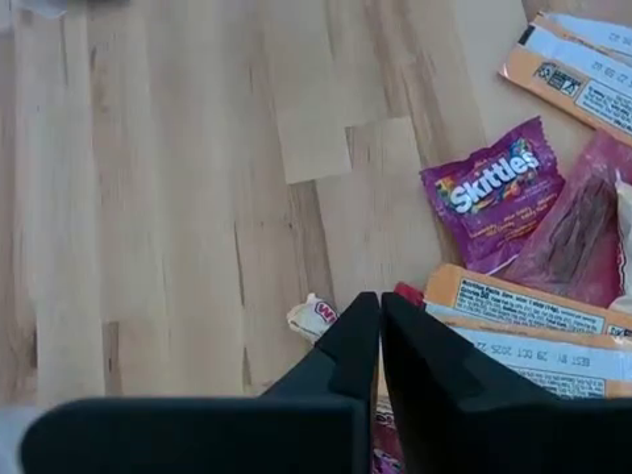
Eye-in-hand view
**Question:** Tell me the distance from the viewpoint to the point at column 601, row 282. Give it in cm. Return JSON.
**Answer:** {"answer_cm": 23.2}

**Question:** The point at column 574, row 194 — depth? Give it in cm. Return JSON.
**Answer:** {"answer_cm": 24.0}

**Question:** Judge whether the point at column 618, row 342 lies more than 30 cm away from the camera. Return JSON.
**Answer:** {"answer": false}

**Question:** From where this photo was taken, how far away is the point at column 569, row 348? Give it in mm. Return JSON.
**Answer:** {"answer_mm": 225}

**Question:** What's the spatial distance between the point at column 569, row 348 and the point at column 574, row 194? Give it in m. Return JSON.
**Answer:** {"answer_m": 0.089}

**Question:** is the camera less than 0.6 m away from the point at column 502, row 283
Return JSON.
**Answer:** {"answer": true}

